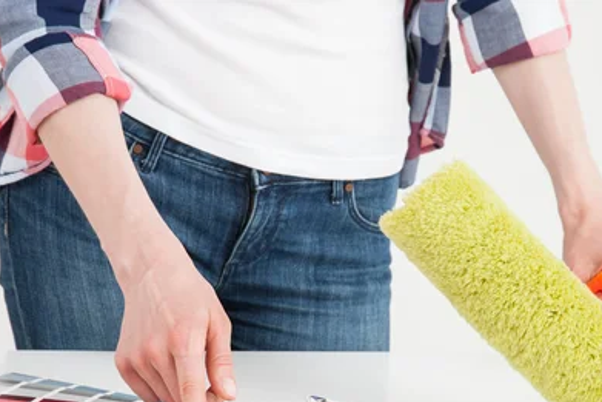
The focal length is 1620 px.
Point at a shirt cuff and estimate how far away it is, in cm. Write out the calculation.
Location: (60, 76)
Edges: (6, 88), (114, 63)
Size in pixels = √((114 − 6)² + (88 − 63)²) = 111 px
Real size ≈ 9.2 cm
Distance = focal length × real size / size in pixels = 1620 × 9.2 / 111 = 134.3 cm
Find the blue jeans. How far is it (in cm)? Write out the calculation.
Location: (228, 239)
Edges: (0, 248), (388, 257)
Size in pixels = √((388 − 0)² + (257 − 248)²) = 388 px
Real size ≈ 37.0 cm
Distance = focal length × real size / size in pixels = 1620 × 37.0 / 388 = 154.5 cm
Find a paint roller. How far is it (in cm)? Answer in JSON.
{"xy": [550, 322], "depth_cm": 121.3}
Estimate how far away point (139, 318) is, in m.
1.238
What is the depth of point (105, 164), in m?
1.292
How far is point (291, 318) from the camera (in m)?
1.619
